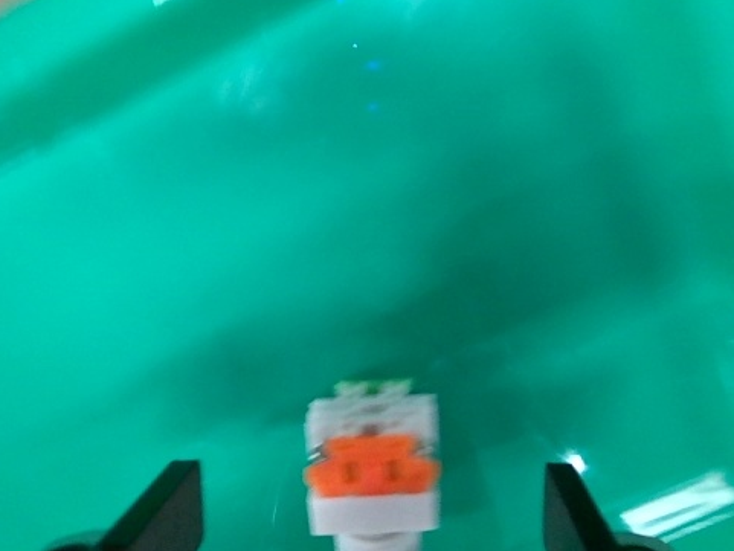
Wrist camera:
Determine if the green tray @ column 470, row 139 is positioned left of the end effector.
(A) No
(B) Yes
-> A
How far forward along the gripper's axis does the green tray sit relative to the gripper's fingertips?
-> 0.7 cm
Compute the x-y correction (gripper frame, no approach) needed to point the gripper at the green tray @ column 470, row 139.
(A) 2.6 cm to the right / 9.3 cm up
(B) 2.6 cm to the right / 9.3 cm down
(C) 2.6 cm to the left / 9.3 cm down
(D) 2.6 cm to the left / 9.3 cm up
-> A
